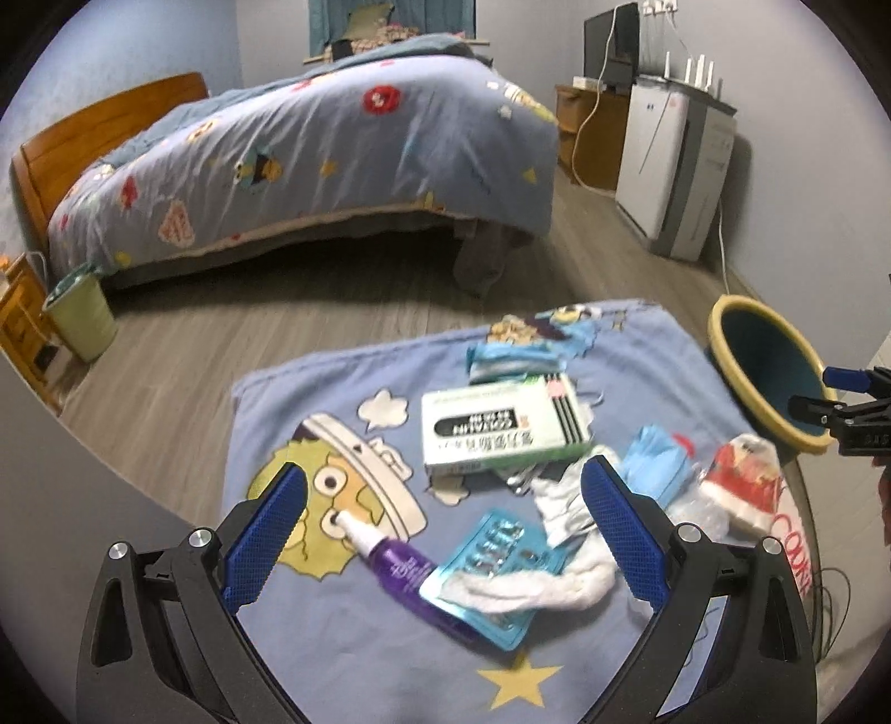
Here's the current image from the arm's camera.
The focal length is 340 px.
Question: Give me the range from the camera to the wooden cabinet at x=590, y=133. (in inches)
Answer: Approximately 46.5 in.

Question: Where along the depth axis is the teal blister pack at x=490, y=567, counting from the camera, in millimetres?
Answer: 190 mm, roughly.

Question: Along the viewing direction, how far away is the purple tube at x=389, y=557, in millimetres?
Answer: Close to 197 mm.

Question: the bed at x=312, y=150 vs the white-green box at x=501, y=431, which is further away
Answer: The bed, by depth.

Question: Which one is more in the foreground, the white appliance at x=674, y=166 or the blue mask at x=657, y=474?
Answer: That's the blue mask.

